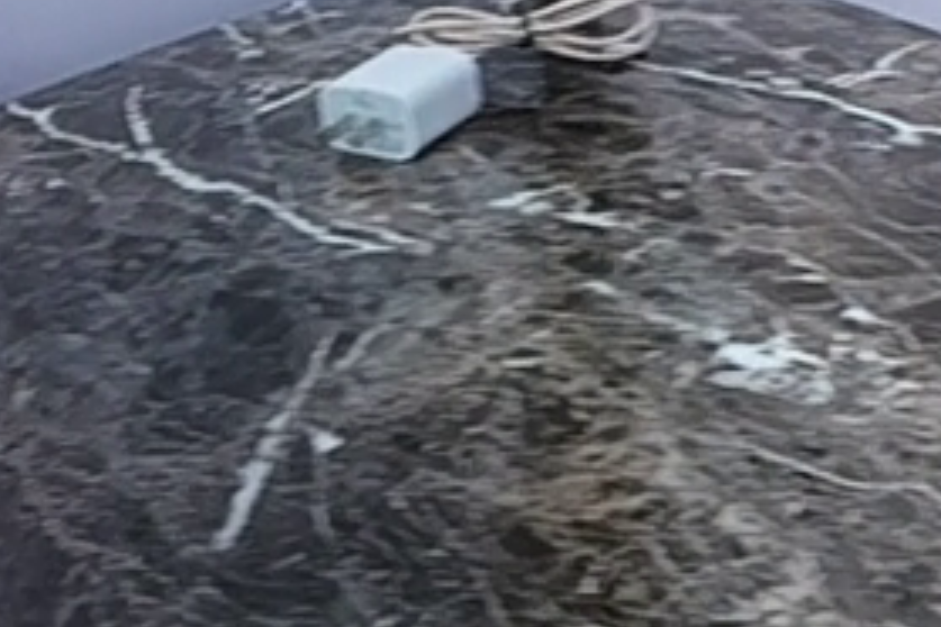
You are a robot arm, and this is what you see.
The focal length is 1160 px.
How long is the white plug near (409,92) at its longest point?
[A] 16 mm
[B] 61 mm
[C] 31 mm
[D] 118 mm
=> [B]
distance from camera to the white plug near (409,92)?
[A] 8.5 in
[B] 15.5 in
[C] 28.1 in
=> [B]
